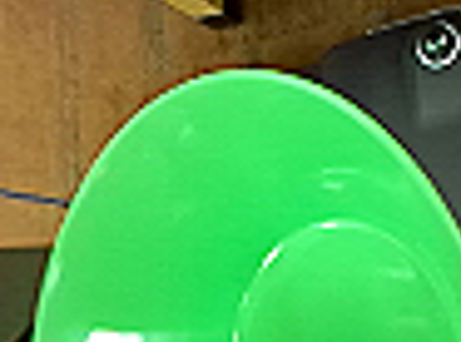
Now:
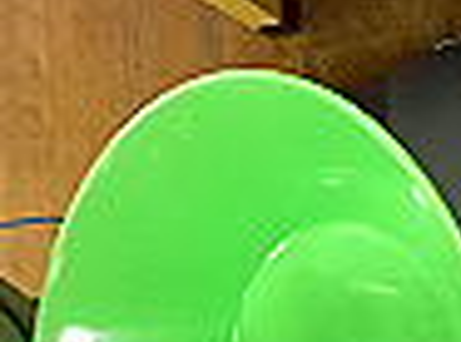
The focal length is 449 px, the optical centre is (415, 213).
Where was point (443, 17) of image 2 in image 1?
[383, 11]
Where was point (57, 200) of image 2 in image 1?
out of view
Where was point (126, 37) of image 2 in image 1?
[61, 26]
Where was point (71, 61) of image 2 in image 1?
[0, 51]
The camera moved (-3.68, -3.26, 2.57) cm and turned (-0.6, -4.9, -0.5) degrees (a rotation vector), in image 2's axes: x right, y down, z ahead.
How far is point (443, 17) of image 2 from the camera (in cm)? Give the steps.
Same point in image 1: (383, 11)
Lens distortion: small
With the camera's turn undone = (383, 11) rotated by (0.6, 4.9, 0.5) degrees = (423, 6)
Parallax in x = 423 − 443 = -20 px
Pixels from centre = 423 − 415 = 8 px
Depth = (focal length × move right − pixels from centre × move ahead) ÷ parallax = (449 × (-3.68) − 8 × 2.57) ÷ (-20) = (-1652.32 − 20.56) ÷ (-20) = -1672.88 ÷ (-20) = 83.6 cm
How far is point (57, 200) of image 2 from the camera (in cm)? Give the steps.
Same point in image 1: out of view, so can't triangulate
Depth ≈ 143.1 cm
